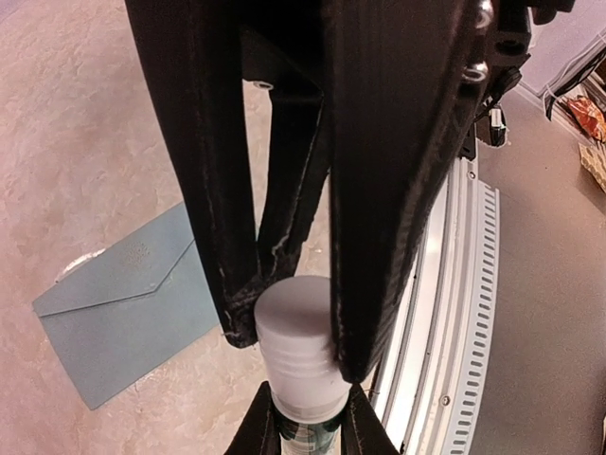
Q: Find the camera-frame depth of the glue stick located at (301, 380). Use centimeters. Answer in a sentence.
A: The depth of the glue stick located at (301, 380) is 6.4 cm.
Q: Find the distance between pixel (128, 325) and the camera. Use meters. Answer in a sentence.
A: Relative to the camera, pixel (128, 325) sits at a depth of 0.246 m.
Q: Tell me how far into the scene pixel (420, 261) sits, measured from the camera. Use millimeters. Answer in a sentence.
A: Pixel (420, 261) sits 335 mm from the camera.
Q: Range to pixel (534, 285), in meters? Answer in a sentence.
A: In camera coordinates, pixel (534, 285) has a depth of 0.364 m.
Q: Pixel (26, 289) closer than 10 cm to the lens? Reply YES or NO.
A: NO
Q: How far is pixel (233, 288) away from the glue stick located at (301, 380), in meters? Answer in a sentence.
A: From pixel (233, 288) to the glue stick located at (301, 380) it is 0.024 m.
